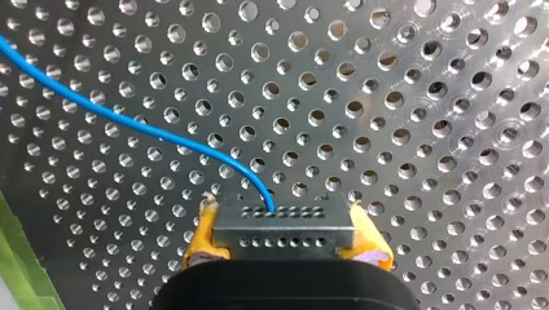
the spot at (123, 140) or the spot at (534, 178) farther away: The spot at (123, 140).
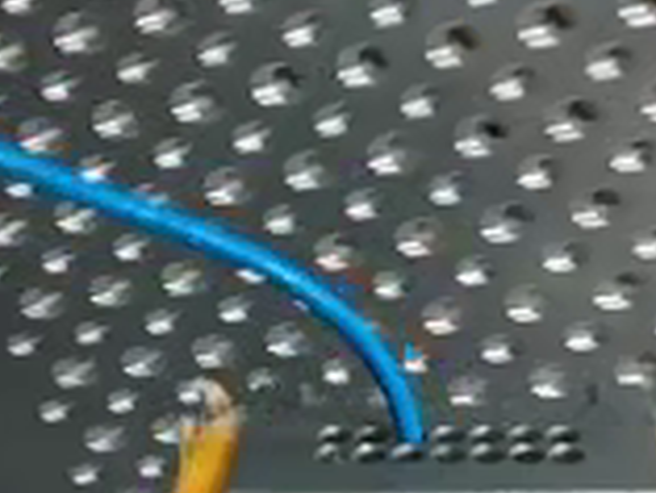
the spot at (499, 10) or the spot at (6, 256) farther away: The spot at (6, 256).
